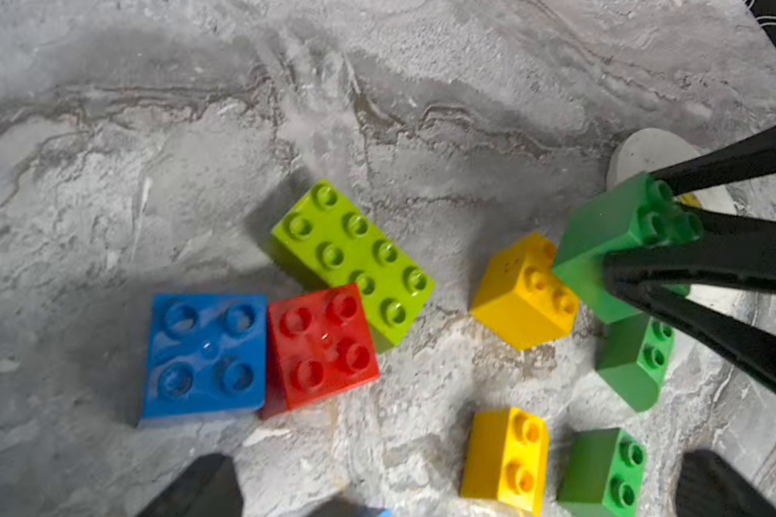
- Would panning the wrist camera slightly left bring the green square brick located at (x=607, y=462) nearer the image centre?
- no
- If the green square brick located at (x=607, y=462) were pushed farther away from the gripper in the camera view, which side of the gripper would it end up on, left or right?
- right
